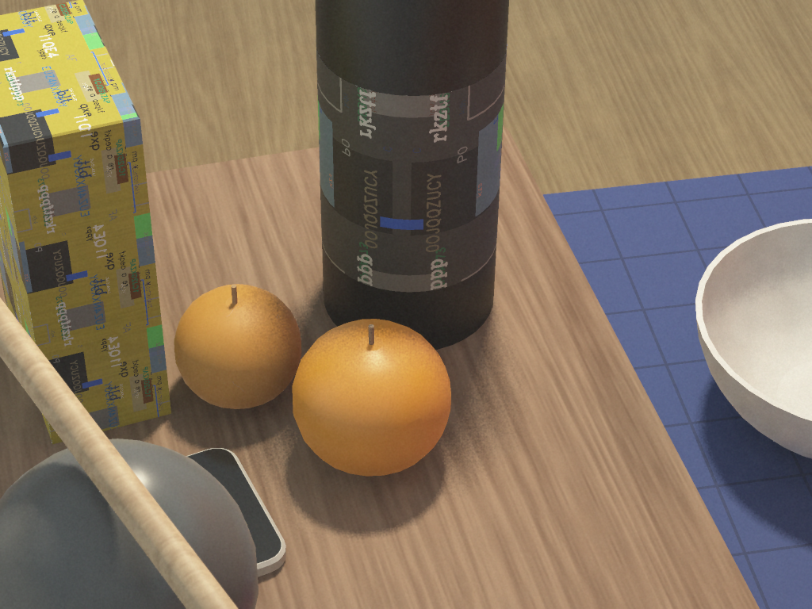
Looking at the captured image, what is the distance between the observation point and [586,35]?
7.670ft

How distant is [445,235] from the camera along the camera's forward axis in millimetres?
880

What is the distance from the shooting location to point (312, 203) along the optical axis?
101.5cm

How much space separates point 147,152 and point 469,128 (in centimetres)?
134.4

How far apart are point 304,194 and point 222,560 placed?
23.23 inches

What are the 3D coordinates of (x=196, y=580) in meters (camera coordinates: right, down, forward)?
(-0.045, 0.060, 0.401)

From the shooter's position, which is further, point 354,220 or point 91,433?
point 354,220

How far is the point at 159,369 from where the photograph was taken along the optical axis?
0.869 meters

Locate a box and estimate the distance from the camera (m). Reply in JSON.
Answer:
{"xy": [78, 216], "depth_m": 0.796}

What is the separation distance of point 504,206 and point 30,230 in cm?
31.0

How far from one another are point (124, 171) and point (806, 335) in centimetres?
35.5

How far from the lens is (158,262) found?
976mm

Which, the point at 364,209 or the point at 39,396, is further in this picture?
the point at 364,209

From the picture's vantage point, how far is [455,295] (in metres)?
0.908

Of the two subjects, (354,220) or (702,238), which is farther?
(702,238)

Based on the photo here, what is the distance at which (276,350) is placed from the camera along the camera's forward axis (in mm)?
864

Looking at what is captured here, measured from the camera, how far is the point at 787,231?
3.003ft

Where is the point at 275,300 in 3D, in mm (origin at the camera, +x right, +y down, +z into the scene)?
(-62, -2, 878)
